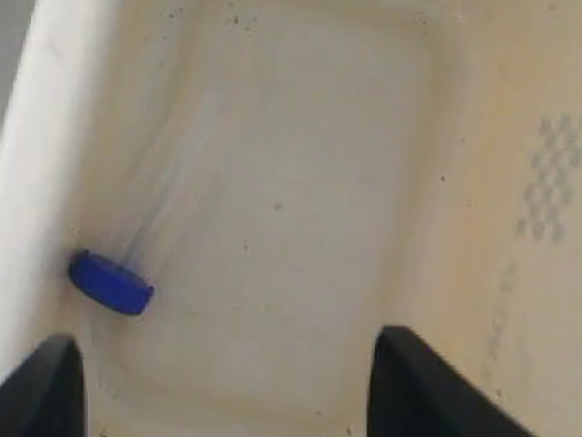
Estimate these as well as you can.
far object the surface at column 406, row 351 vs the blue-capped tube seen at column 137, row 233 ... blue-capped tube seen at column 137, row 233
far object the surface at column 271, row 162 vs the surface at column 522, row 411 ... surface at column 271, row 162
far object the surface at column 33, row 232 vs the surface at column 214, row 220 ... surface at column 214, row 220
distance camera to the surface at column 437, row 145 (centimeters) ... 35.3
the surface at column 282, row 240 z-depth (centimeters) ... 34.7
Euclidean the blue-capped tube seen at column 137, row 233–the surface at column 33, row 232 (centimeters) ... 10.4
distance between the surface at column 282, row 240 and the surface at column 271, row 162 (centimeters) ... 3.4
